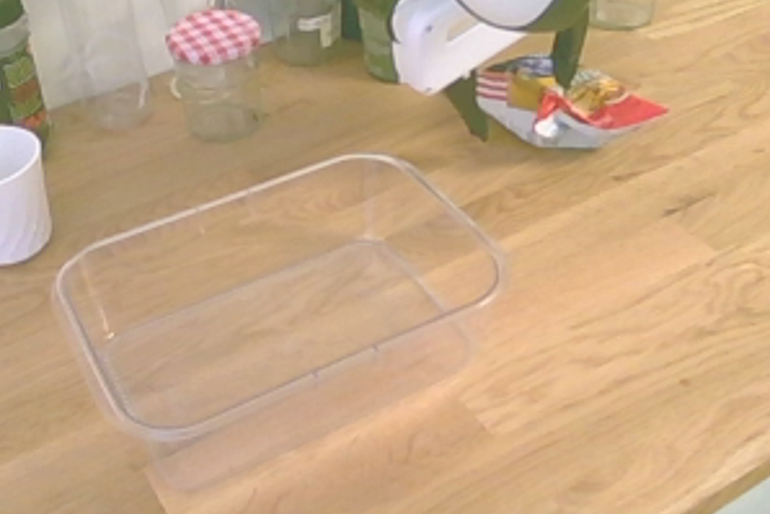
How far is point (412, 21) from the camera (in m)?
0.703
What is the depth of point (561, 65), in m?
0.835
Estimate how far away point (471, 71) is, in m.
0.765
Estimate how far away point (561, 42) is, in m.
0.813
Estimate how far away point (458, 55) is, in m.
0.735
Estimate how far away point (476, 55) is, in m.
0.745
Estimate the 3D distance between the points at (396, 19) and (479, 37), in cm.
7.2
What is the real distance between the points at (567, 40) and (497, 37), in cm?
8.9
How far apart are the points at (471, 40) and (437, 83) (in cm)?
4.0
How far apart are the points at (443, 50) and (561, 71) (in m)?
0.164
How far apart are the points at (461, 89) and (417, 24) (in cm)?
9.2
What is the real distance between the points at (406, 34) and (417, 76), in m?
0.034
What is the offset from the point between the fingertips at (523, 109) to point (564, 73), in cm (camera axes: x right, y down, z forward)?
3.2, -2.9, -0.9
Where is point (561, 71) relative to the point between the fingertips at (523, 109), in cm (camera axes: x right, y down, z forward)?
3.0, -3.1, -0.8
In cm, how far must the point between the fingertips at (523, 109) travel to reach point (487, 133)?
4.8
